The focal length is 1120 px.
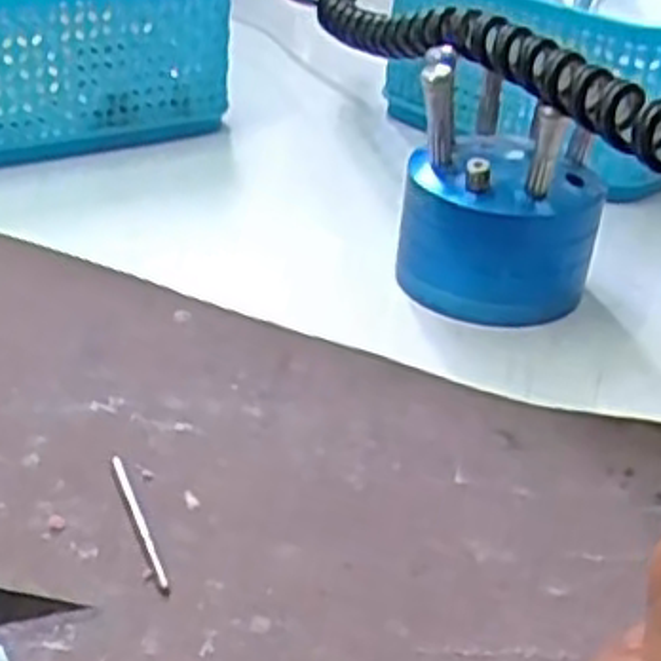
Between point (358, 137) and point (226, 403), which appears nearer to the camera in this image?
point (226, 403)

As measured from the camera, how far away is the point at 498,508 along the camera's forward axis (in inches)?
10.07

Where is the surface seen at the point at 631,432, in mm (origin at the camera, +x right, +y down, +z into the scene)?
(72, 24, 271)

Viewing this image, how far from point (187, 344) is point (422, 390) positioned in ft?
0.214

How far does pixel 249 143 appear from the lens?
0.449m

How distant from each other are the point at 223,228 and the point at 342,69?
140mm

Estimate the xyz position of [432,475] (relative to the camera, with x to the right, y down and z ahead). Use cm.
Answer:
(2.4, 3.4, 26.5)

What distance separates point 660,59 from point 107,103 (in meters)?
0.199

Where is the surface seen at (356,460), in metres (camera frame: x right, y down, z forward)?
(0.006, 0.031, 0.268)

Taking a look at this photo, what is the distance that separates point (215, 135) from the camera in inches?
17.64

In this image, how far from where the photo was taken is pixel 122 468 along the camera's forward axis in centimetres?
25.5

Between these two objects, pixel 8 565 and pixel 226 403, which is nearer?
pixel 8 565

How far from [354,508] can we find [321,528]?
0.011m

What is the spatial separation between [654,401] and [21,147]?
0.792 feet

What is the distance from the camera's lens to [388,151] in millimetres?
445

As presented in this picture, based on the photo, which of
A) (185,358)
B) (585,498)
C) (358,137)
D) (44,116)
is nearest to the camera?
(585,498)

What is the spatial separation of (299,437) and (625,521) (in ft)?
0.257

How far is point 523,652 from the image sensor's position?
8.58 inches

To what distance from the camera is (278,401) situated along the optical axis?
0.935 feet

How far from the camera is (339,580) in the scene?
0.231m

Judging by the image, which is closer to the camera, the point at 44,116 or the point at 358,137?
the point at 44,116

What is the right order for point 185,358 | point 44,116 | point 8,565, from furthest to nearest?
point 44,116
point 185,358
point 8,565

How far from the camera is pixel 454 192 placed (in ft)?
1.082
